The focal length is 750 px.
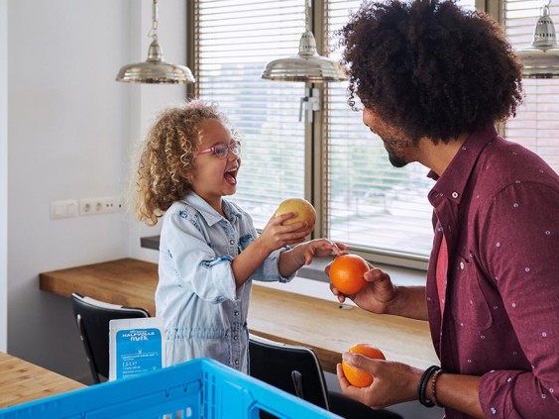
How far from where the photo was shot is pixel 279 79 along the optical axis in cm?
239

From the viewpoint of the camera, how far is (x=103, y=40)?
3874 millimetres

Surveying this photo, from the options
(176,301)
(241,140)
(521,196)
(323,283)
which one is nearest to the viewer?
(521,196)

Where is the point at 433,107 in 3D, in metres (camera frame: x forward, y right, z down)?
(1.24, 0.26, -0.17)

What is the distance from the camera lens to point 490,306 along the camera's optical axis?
1.20 meters

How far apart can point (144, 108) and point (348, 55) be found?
277 centimetres

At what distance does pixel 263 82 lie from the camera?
12.5 ft

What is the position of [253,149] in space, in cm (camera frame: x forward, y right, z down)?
(391, -14, -31)

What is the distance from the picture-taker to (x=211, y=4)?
402cm

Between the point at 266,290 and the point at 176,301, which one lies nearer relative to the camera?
the point at 176,301

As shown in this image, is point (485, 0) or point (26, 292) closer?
point (485, 0)

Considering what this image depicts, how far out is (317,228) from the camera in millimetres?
3650

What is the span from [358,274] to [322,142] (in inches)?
78.1

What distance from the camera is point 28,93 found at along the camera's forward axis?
141 inches

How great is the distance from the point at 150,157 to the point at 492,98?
1.20 meters

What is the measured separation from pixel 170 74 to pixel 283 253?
1092 mm

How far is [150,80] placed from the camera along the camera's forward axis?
117 inches

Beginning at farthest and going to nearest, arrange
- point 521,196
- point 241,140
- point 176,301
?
point 241,140, point 176,301, point 521,196

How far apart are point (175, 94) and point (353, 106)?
283cm

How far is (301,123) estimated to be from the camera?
3.67 m

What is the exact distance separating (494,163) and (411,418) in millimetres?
2059

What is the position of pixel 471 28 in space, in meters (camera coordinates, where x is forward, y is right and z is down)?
(1.25, 0.32, -0.31)

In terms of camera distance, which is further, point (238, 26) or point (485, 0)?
point (238, 26)
